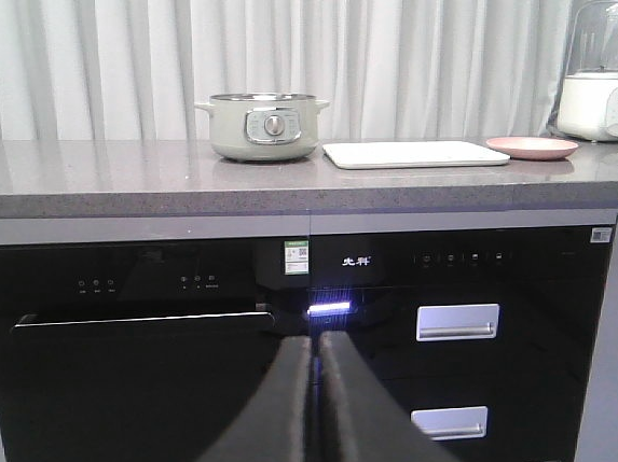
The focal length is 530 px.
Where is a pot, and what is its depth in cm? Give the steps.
Position in the image: (255, 126)
Edge pixels: (210, 128), (317, 125)
Apparent span = √((317 - 210)² + (128 - 125)²) = 107 px
Real span ≈ 23.3 cm
Depth = focal length · real span / apparent span = 530 · 23.3 / 107 = 115.4 cm
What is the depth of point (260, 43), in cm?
145.3
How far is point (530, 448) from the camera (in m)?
1.185
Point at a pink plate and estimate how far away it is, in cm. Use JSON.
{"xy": [525, 148], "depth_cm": 118.2}
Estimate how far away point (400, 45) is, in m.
1.496
